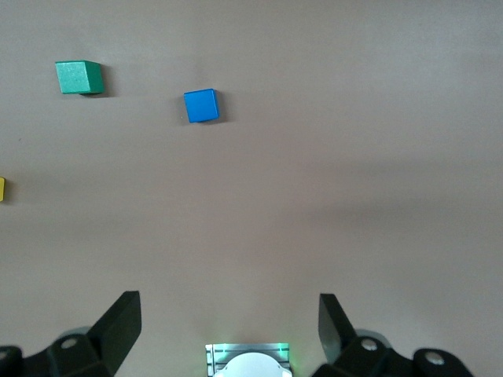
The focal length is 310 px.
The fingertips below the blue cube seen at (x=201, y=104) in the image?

yes

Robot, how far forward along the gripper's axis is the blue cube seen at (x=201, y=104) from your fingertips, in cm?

36.4 centimeters

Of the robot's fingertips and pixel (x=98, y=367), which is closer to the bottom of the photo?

pixel (x=98, y=367)

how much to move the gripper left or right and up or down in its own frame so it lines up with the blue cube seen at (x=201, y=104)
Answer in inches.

left by 2.8 inches and up by 6.4 inches

